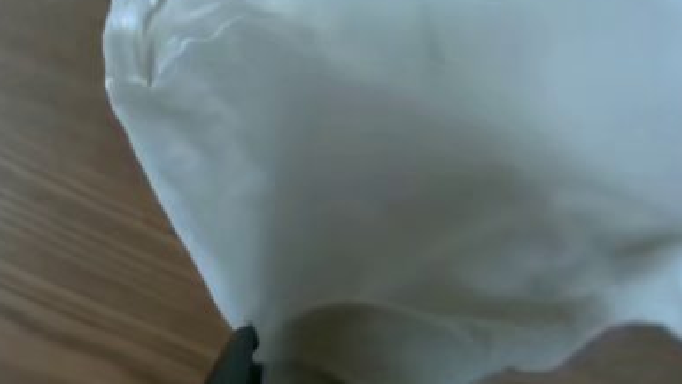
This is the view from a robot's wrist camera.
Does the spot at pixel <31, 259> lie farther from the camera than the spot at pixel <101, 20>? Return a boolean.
true

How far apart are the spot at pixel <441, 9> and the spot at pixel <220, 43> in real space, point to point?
12.1cm

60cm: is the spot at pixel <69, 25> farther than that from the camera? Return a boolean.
false

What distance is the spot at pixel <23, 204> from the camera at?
31.8cm

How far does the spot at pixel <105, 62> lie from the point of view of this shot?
29.8cm

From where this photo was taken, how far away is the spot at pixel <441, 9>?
31.3cm

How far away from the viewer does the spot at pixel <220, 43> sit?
29.1cm

